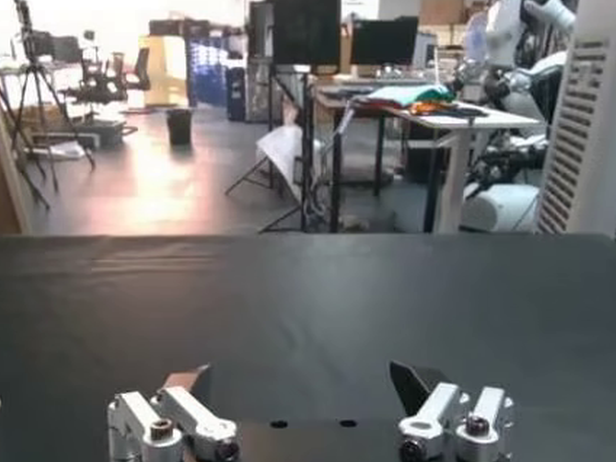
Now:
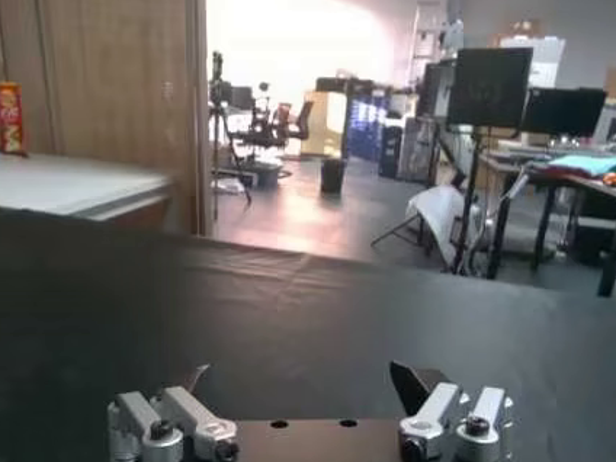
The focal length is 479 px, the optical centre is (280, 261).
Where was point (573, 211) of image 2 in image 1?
[404, 134]
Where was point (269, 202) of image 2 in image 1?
[116, 163]
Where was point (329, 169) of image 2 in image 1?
[174, 120]
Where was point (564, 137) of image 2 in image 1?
[388, 66]
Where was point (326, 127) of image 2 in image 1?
[167, 74]
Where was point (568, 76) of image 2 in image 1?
[389, 6]
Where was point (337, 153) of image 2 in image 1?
[184, 101]
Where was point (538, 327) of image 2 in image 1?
[319, 276]
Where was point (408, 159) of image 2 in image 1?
[252, 101]
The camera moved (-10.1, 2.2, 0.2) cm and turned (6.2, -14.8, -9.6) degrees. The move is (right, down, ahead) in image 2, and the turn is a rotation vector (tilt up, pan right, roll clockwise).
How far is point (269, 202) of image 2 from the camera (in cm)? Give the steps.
Same point in image 1: (116, 163)
Lens distortion: small
Corrected for the turn = (116, 163) rotated by (-6.2, 14.8, 9.6) degrees = (260, 205)
Parallax in x = 260 - 269 = -9 px, too small to triangulate
Estimated depth ≈ 472.9 cm
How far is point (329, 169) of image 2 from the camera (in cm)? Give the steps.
Same point in image 1: (174, 120)
Lens distortion: small
Corrected for the turn = (174, 120) rotated by (-6.2, 14.8, 9.6) degrees = (320, 172)
Parallax in x = 320 - 329 = -9 px, too small to triangulate
Estimated depth ≈ 547.1 cm
